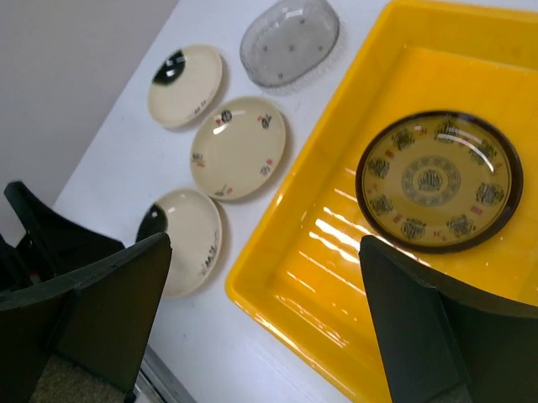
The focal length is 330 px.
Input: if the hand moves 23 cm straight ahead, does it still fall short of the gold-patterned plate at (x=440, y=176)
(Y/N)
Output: N.
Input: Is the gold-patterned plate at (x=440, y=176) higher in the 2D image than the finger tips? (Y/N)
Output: Y.
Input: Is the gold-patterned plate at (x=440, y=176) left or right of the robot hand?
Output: right
